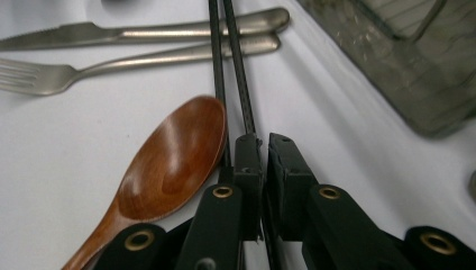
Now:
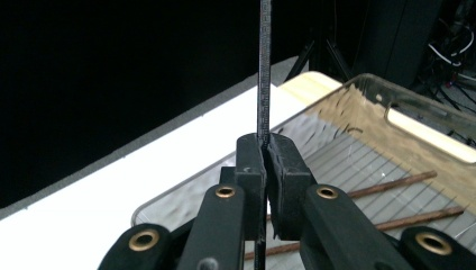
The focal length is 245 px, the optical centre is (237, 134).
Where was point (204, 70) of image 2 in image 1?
out of view
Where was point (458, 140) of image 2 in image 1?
out of view
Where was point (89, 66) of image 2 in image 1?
out of view
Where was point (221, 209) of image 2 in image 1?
on the gripper
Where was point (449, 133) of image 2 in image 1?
out of view
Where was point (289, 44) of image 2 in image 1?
out of view
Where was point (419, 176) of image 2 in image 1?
out of view
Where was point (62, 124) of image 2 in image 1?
out of view
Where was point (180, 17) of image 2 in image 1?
out of view
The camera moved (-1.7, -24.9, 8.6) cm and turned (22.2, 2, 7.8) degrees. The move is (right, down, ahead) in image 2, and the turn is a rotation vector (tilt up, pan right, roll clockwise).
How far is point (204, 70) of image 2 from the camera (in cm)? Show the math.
In image 1: out of view, so can't triangulate
Estimated depth ≈ 80.5 cm
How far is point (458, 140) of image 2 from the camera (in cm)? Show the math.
In image 1: out of view, so can't triangulate
Estimated depth ≈ 20.8 cm
